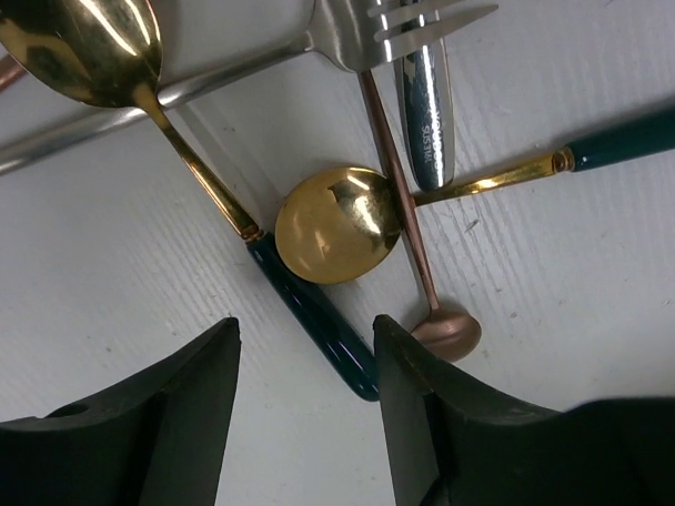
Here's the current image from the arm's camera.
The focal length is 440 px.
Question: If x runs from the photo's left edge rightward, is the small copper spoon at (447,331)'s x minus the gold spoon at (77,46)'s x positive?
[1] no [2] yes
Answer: 2

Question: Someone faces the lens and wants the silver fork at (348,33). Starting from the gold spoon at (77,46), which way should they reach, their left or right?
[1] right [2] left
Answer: 2

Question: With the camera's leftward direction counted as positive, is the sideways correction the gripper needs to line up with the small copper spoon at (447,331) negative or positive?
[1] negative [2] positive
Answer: 1

